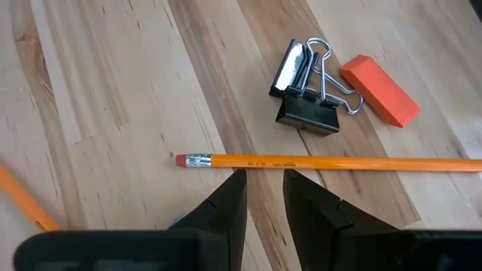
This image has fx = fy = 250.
1. To look directly at the orange eraser at pixel 379,89, should a person sharing the camera's viewpoint turn right or left?
right
2. If I want to set a napkin beside the orange eraser at pixel 379,89 on the side facing the black binder clip at pixel 306,89, which side of the orange eraser at pixel 379,89 is that in the image, right or left?
left
